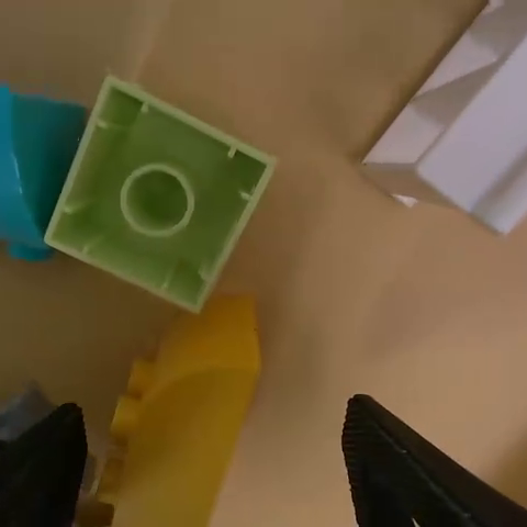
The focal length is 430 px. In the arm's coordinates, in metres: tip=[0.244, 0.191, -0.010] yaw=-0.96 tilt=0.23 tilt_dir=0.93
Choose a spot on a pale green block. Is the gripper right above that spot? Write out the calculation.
Pale green block: at (213, 202)
Where the gripper would land: (213, 423)
Offset right in the image ~ 0.001 m
Offset up in the image ~ 0.048 m
Image right, in the arm's axes = (cos(yaw), sin(yaw)) = (cos(-0.96), sin(-0.96)) = (0.574, -0.819)
Image up, in the arm's axes = (-sin(yaw), cos(yaw)) = (0.819, 0.574)
Move = offset right * image right + offset up * image up = 0.001 * (0.574, -0.819) + 0.048 * (0.819, 0.574) = (0.040, 0.027) m
Target = tip + move = (0.244, 0.191) + (0.040, 0.027) = (0.284, 0.218) m
Distance to move = sqrt(0.040**2 + 0.027**2) = 0.048 m
Lined up (within 0.02 m)? 0.048 >= 0.02, so no
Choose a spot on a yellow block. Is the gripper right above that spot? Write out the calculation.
Yellow block: at (202, 422)
Where the gripper would land: (213, 423)
Offset right in the image ~ -0.001 m
Offset up in the image ~ 0.009 m
Image right, in the arm's axes = (cos(yaw), sin(yaw)) = (cos(-0.96), sin(-0.96)) = (0.574, -0.819)
Image up, in the arm's axes = (-sin(yaw), cos(yaw)) = (0.819, 0.574)
Move = offset right * image right + offset up * image up = -0.001 * (0.574, -0.819) + 0.009 * (0.819, 0.574) = (0.007, 0.006) m
Target = tip + move = (0.244, 0.191) + (0.007, 0.006) = (0.251, 0.197) m
Distance to move = sqrt(0.007**2 + 0.006**2) = 0.009 m
Lined up (within 0.02 m)? 0.009 < 0.02, so yes
